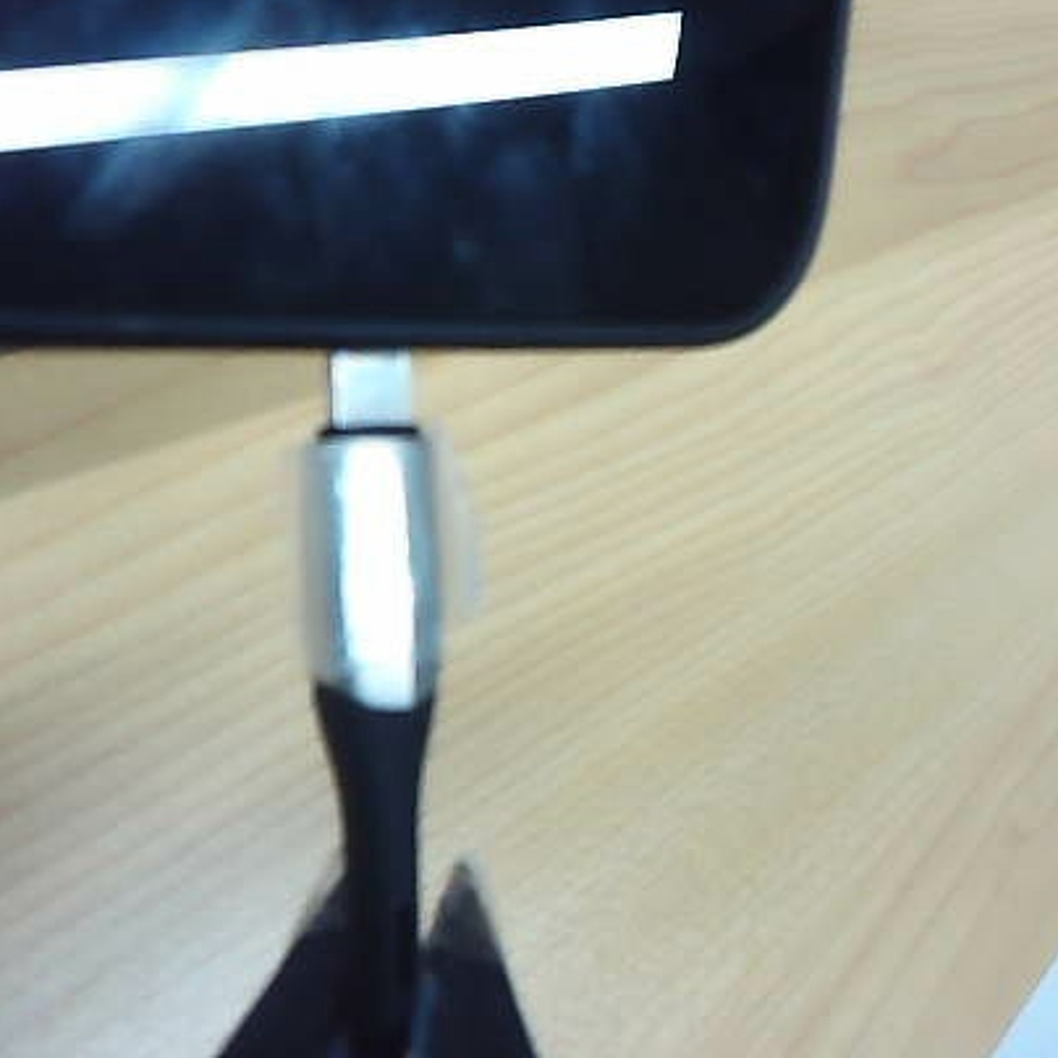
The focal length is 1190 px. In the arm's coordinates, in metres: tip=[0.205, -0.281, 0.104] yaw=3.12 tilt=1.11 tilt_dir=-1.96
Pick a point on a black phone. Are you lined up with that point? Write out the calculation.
Black phone: at (404, 74)
Spot straight below the gripper: (79, 956)
Offset right in the image ≈ -0.027 m, after correcting for the viewing angle (in raw pixels, the point is right of the landing spot)
Offset up in the image ≈ 0.044 m
Image right, in the arm's axes = (cos(yaw), sin(yaw)) = (cos(3.12), sin(3.12)) = (-1.000, 0.022)
Image up, in the arm's axes = (-sin(yaw), cos(yaw)) = (-0.022, -1.000)
Move = offset right · image right + offset up · image up = -0.027 · (-1.000, 0.022) + 0.044 · (-0.022, -1.000) = (0.026, -0.045) m
New position = tip + move = (0.205, -0.281) + (0.026, -0.045) = (0.231, -0.326) m
Length of the move = √(0.026² + (-0.045)²) = 0.052 m
Lined up (within 0.02 m)? 0.052 ≥ 0.02, so no
